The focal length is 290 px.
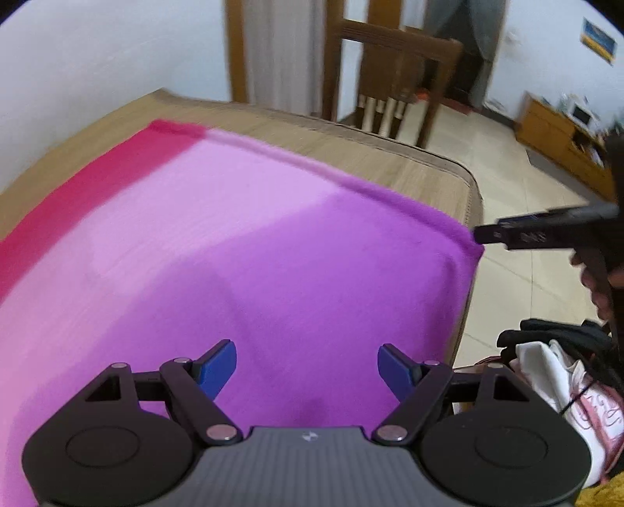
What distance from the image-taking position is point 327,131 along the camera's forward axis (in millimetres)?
436

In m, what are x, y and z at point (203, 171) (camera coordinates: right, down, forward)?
(-0.143, -0.138, 0.352)

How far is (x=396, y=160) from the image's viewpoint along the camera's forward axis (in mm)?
396

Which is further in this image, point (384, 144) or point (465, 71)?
point (465, 71)

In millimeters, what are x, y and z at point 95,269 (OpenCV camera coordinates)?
(-228, -6, 249)

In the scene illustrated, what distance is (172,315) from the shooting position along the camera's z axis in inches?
8.91

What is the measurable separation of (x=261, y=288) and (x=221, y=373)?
5.29 inches

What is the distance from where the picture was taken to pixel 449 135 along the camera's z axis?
208.6 cm

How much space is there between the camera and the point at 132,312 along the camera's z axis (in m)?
0.225

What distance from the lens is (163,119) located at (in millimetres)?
475

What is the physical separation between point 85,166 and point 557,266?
6.429 feet

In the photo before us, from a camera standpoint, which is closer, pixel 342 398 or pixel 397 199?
pixel 342 398

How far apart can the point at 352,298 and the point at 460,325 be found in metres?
0.100

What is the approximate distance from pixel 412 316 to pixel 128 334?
243 mm

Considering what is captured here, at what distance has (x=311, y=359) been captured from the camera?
212mm

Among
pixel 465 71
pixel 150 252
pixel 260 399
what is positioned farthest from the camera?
pixel 465 71

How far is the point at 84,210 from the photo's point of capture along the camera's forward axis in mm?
303

